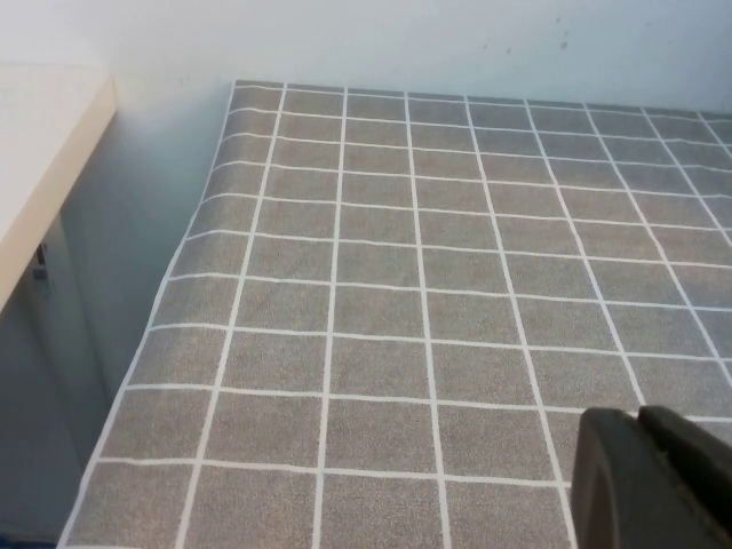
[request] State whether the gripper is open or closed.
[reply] The gripper looks closed, or nearly so, with its dark fingers close together.
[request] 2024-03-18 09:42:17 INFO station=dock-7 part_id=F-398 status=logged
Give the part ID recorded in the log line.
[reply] F-398
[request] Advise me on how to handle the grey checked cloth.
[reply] Pinch an edge and lift gently.
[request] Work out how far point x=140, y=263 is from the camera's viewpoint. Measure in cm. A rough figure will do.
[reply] 55
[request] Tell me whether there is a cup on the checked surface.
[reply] No, there isn't.
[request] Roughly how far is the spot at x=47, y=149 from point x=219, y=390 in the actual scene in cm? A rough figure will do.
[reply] 20
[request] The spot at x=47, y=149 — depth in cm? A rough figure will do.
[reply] 38
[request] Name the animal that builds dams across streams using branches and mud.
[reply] The beaver.
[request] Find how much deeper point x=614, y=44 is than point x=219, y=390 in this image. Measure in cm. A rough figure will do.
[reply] 20
